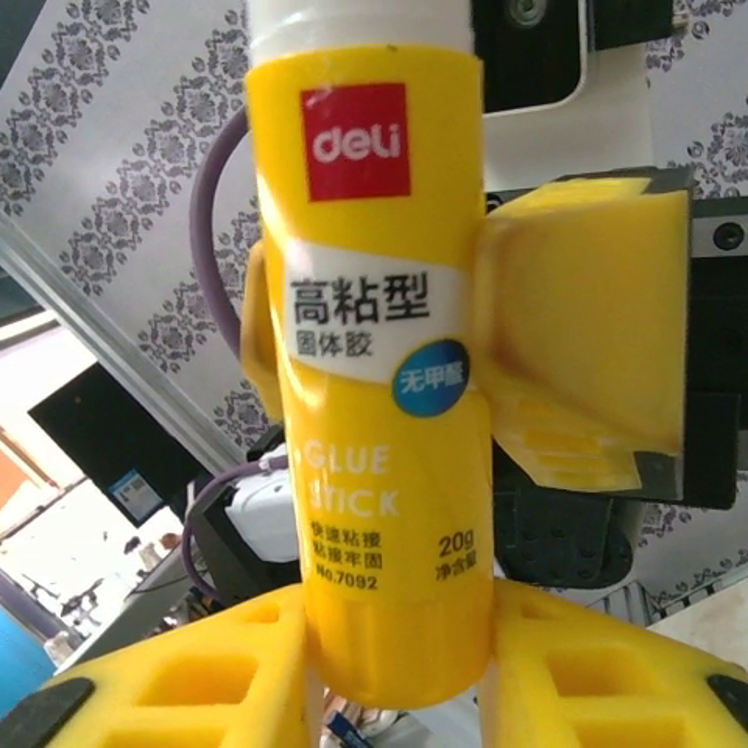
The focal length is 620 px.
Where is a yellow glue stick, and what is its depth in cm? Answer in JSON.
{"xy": [365, 86], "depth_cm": 5.8}
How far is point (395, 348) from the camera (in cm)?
6.3
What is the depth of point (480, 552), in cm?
7.6
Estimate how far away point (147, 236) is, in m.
0.72
